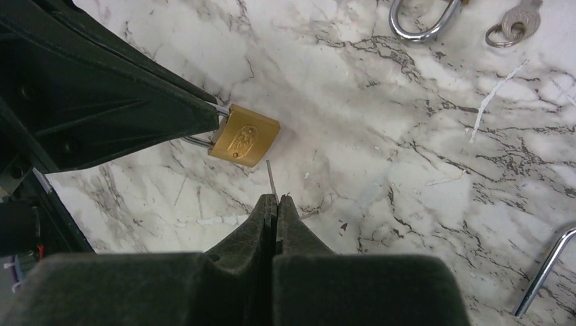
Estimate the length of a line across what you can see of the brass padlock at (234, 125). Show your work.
Physical size ≈ 3.3 cm
Edge pixels: (222, 158), (241, 107)
Apparent size = √((241 − 222)² + (158 − 107)²) = 54 px
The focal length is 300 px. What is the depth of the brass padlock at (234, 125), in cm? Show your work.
Distance = focal length × physical size / apparent size = 300 × 3.3 / 54 = 18.3 cm
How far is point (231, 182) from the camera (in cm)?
21.8
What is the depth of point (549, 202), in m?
0.132
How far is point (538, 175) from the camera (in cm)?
13.3
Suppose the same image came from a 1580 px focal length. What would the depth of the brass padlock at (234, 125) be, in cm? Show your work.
Distance = focal length × physical size / apparent size = 1580 × 3.3 / 54 = 96.6 cm
